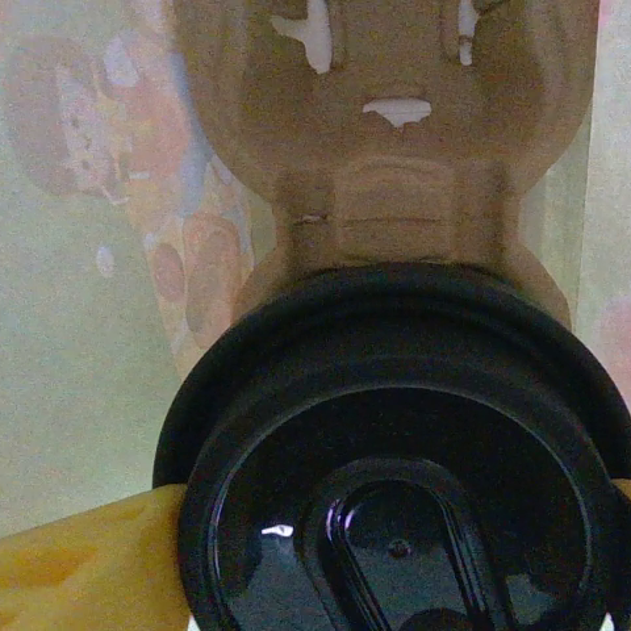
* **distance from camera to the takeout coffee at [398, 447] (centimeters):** 8.1
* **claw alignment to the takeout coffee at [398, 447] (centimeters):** 0.0 left; 1.8 up
